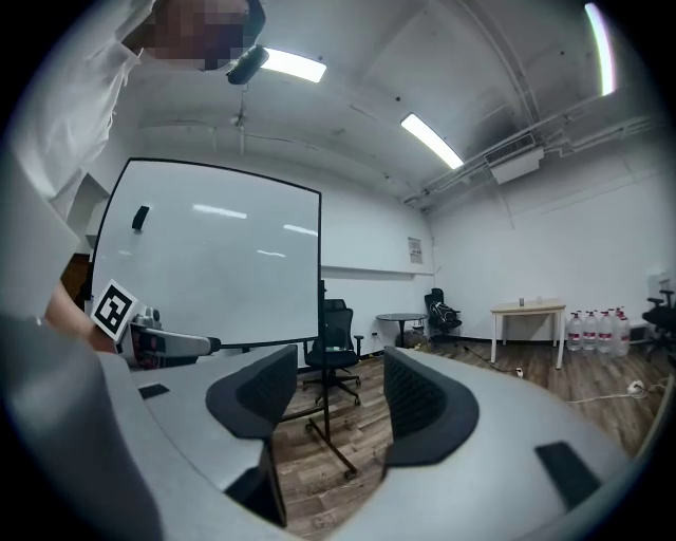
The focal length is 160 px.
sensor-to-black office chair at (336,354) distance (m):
1.63
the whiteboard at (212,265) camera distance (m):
0.63
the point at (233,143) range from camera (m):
1.71
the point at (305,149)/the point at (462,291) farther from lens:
point at (462,291)
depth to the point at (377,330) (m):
2.72
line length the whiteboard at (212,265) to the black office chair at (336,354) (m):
1.49
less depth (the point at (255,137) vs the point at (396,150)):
point at (255,137)
